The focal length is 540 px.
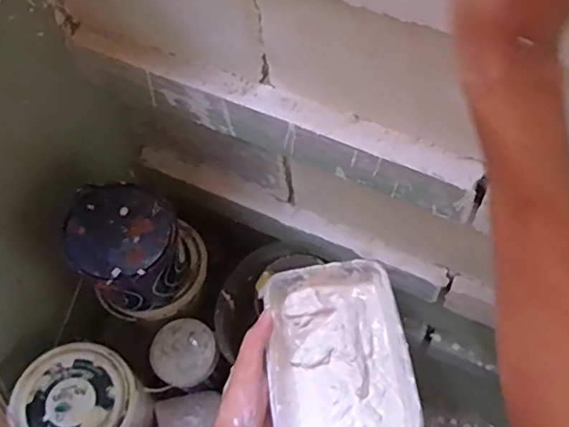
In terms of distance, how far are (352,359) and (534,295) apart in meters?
0.20

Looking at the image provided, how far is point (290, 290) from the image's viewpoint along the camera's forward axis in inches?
20.42

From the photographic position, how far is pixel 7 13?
679 mm

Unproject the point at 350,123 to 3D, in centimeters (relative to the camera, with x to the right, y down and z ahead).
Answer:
(7.8, -10.6, 63.5)

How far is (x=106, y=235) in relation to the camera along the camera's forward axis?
787mm

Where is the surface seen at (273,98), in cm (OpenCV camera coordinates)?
(-1.2, -14.0, 66.4)

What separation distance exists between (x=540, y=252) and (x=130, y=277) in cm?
58.6

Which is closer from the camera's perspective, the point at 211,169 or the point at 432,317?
the point at 211,169

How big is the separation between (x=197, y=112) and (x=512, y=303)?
52.2 centimetres

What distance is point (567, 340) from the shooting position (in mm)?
284

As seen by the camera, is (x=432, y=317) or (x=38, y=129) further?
(x=432, y=317)

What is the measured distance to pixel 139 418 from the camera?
92.7 centimetres

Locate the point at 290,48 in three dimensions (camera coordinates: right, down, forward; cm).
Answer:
(0.7, -18.4, 60.7)

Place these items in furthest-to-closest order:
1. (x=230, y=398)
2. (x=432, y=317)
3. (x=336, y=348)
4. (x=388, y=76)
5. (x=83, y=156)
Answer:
(x=432, y=317) > (x=83, y=156) > (x=388, y=76) > (x=336, y=348) > (x=230, y=398)

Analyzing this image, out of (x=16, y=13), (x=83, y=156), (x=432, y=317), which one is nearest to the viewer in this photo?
(x=16, y=13)

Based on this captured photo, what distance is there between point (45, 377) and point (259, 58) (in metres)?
0.59

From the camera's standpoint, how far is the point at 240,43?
0.64m

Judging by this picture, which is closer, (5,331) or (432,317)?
(5,331)

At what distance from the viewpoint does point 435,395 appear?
4.740 ft

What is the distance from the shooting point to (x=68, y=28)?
0.75m

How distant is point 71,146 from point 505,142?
28.89 inches

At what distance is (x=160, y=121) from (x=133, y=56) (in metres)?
0.16

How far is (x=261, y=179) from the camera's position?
0.90m
